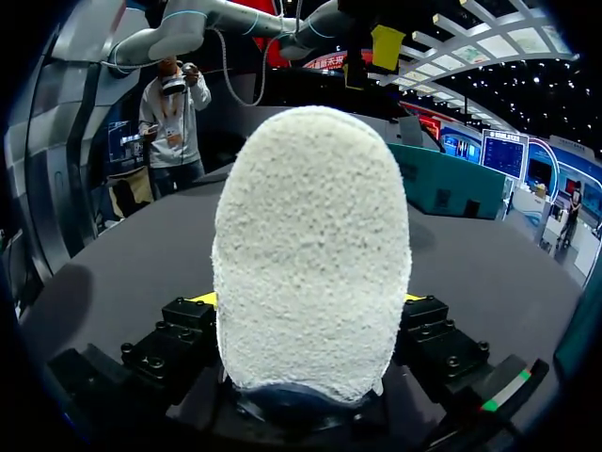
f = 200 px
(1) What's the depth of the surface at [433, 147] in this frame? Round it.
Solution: 93 in.
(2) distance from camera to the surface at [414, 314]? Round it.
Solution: 3 in.
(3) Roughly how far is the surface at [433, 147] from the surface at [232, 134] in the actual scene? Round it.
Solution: 112 in.
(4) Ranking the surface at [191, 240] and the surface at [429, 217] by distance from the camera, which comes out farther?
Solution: The surface at [429, 217].
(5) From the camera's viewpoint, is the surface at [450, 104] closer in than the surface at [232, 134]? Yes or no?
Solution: No.
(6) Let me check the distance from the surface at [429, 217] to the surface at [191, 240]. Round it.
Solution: 18 in.
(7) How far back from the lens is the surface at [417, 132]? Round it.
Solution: 27 in.
